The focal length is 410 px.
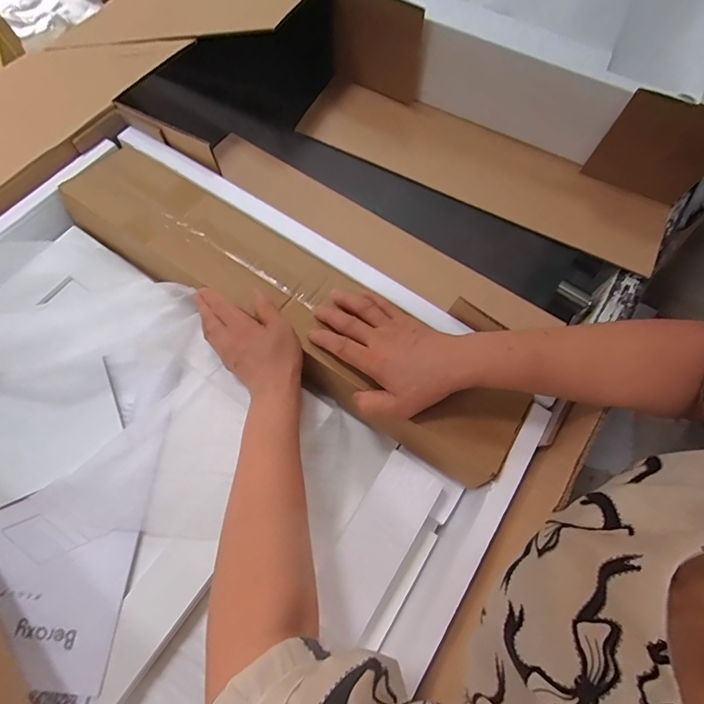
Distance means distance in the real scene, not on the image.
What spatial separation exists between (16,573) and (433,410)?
0.41 metres

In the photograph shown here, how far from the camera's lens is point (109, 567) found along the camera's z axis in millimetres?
369

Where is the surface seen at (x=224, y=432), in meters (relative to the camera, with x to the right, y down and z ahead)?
(-0.121, 0.077, 0.389)

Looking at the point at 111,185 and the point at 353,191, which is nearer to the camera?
the point at 111,185

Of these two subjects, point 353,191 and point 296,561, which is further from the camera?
point 353,191

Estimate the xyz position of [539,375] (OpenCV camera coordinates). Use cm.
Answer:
(15.6, 1.9, 34.0)

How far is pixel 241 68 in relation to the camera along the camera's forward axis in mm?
718

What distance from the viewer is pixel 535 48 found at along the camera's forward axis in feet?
2.08

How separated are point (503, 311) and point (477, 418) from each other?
0.24 meters

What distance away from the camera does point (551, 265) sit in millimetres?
629

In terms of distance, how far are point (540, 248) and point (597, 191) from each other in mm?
152

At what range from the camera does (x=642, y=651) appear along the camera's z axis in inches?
6.03

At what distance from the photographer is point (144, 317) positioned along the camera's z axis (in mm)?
447

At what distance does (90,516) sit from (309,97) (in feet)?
2.41

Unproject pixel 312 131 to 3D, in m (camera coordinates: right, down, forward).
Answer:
(-0.074, -0.408, 0.759)

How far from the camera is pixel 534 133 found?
0.67 metres

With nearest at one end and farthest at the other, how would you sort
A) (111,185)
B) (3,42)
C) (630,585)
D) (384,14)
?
(630,585), (111,185), (384,14), (3,42)

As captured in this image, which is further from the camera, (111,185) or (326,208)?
(326,208)

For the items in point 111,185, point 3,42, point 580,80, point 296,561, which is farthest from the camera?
point 3,42

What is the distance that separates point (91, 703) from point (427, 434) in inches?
13.98

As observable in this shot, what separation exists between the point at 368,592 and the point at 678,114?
0.71 meters

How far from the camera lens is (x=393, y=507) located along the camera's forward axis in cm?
38.7

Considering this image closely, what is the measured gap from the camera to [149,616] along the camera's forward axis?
363mm
